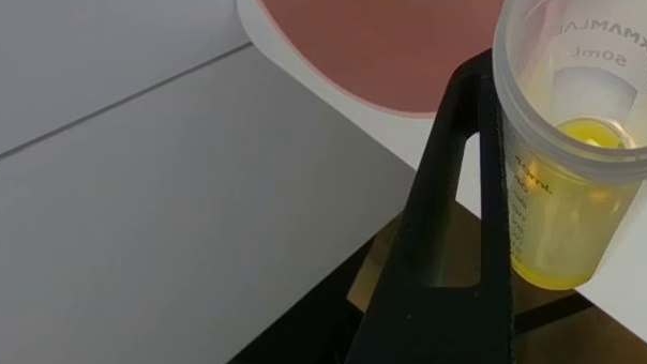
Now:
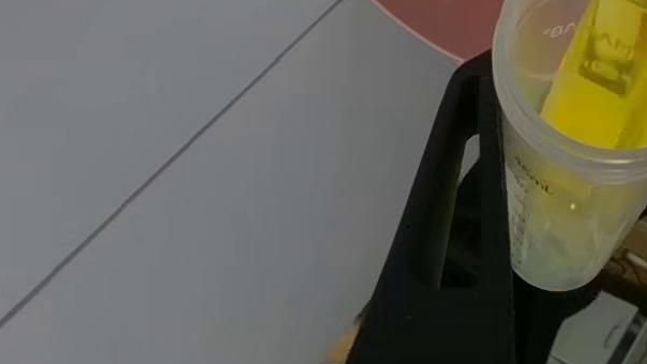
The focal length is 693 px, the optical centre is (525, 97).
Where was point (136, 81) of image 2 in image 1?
out of view
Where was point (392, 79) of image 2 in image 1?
[240, 172]
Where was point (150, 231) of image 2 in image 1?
out of view
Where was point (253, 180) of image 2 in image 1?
[47, 241]
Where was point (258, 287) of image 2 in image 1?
out of view
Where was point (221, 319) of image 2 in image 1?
out of view
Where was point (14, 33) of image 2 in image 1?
out of view
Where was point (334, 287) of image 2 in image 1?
out of view
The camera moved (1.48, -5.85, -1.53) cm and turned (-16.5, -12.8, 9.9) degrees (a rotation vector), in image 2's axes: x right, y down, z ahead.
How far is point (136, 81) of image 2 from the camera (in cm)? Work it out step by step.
Match in image 1: out of view, so can't triangulate
Estimated depth ≈ 34.5 cm
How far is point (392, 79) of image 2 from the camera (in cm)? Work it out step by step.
Match in image 1: (240, 172)
Lens distortion: small
Without the rotation = (240, 172) rotated by (16.5, 12.8, -9.9) degrees = (407, 5)
Disparity in y = 5 - 79 = -74 px
Pixels from centre = 5 - 97 = -92 px
Depth = (focal length · move down - pixels from centre · move ahead) / disparity = (693 · (-5.85) - (-92) · (-1.53)) / (-74) = (-4054.05 - 140.76) / (-74) = -4194.81 / (-74) = 56.7 cm
